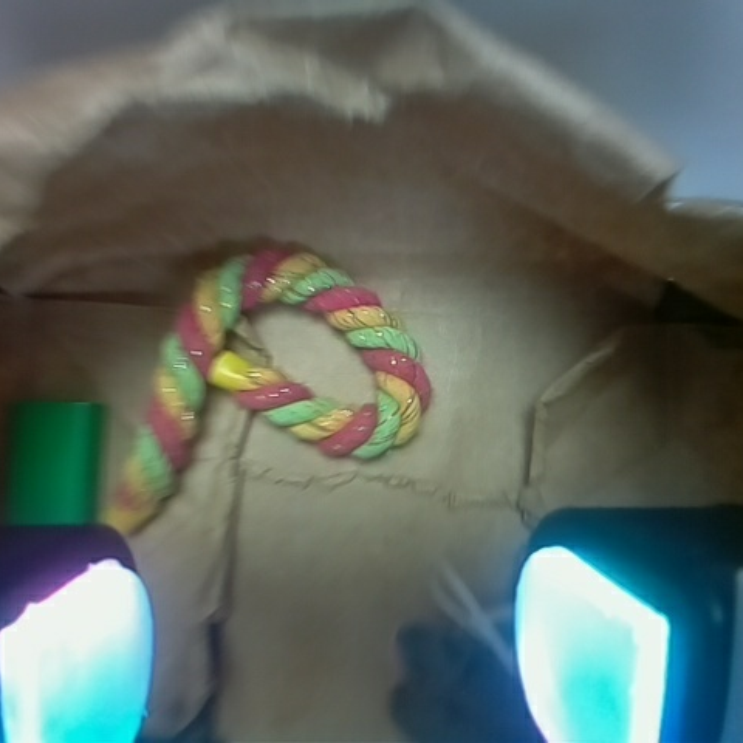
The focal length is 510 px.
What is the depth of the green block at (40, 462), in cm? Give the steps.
True span ≈ 3.4 cm
Opposite edges: (8, 461), (100, 465)
Apparent span = √((100 − 8)² + (465 − 461)²) = 92 px
Depth = focal length × true span / apparent span = 510 × 3.4 / 92 = 18.8 cm
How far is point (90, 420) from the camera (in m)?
0.179
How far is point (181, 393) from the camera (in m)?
0.165
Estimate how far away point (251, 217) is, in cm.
16.7
